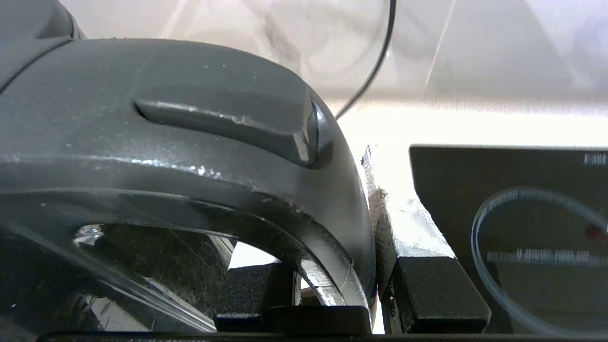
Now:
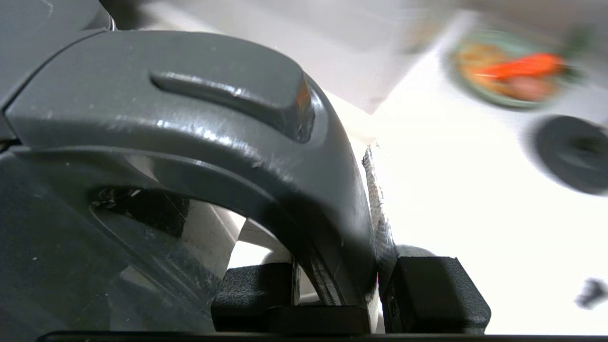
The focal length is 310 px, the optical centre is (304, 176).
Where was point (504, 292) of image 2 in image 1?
out of view
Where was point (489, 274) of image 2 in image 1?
out of view
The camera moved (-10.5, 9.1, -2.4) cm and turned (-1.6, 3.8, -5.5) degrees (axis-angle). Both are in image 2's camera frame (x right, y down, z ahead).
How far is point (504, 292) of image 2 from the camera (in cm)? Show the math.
Same point in image 1: out of view, so can't triangulate
Depth by eye ≈ 36.5 cm
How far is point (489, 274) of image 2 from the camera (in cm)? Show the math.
Same point in image 1: out of view, so can't triangulate
Depth by eye ≈ 37.6 cm
